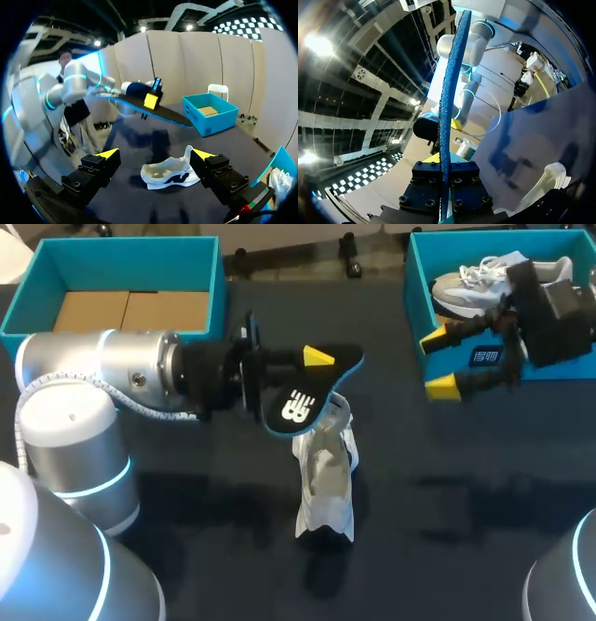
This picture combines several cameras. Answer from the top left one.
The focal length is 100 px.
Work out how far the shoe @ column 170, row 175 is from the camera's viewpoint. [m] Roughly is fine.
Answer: roughly 0.28 metres
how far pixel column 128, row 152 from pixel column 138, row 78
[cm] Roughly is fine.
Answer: roughly 148 centimetres
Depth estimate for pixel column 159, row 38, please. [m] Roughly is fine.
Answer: roughly 1.33 metres
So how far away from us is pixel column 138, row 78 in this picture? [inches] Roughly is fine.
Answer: roughly 67 inches
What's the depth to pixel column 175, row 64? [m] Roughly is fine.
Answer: roughly 1.61 metres
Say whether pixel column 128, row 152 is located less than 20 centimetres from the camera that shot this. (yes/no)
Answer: no
